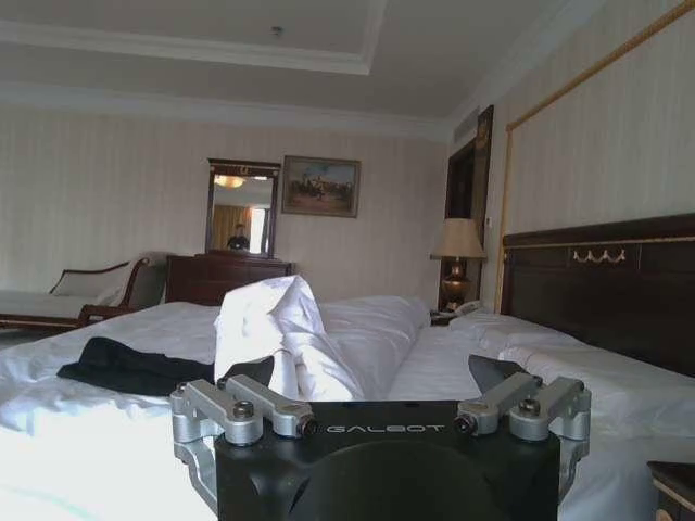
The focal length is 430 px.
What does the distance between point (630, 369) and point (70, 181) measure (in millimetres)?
4851

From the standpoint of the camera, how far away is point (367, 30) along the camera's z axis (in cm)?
301.2

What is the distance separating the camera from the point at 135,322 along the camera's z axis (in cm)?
183.3

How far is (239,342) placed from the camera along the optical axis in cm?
97.3

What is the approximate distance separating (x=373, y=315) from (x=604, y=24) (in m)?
1.766

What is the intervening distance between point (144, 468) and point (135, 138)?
4.246 meters

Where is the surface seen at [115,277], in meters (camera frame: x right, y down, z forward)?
(-2.314, 0.111, 4.249)

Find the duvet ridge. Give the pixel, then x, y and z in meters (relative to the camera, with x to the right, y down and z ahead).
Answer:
(272, 327), at (-0.179, 0.144, 1.008)

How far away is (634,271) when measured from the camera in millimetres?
1634

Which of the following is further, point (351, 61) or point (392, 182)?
point (392, 182)

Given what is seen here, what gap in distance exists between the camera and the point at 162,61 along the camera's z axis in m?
3.461

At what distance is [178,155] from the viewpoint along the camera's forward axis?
170.58 inches

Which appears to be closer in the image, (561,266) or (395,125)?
(561,266)

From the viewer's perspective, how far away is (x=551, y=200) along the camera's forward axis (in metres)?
2.356

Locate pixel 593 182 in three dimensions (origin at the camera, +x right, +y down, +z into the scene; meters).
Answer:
(1.148, -0.390, 1.989)

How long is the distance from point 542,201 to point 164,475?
2330 mm

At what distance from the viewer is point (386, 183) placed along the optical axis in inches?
175.38

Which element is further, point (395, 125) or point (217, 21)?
point (395, 125)

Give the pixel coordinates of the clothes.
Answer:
(129,369)
